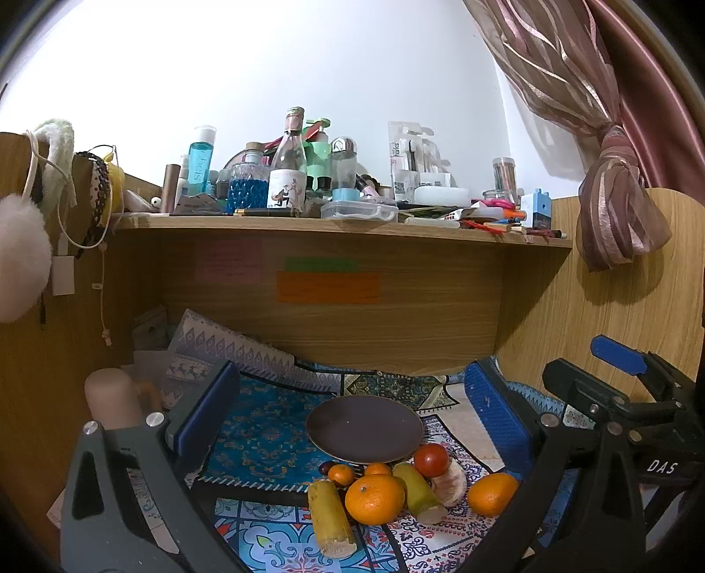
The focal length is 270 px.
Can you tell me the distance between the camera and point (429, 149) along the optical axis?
1.597 feet

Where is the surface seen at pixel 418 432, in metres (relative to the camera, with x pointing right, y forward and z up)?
(0.108, 0.388, -0.242)

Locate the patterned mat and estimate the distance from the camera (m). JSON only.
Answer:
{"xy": [264, 422], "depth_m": 0.409}

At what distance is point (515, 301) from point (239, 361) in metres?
0.574

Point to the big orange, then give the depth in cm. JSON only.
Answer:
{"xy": [374, 499], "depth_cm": 21.5}

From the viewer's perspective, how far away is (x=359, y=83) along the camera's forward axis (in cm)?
49.3

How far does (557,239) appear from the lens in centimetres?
36.0

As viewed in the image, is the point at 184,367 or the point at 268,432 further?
the point at 268,432

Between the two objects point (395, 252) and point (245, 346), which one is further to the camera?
point (395, 252)

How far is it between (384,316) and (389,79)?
21.66 inches

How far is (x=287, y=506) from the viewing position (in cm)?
23.2

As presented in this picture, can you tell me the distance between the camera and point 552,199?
17.77 inches

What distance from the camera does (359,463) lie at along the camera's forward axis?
31.2 centimetres

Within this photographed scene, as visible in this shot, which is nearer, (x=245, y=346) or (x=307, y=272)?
(x=245, y=346)

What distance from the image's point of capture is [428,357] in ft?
1.923

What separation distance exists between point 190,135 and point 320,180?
0.356 metres

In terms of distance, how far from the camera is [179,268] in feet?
1.560

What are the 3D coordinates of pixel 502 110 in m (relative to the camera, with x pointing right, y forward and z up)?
(0.417, 0.549, 0.482)

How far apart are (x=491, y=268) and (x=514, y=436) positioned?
1.948 feet

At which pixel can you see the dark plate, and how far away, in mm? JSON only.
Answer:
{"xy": [365, 428], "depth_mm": 419}
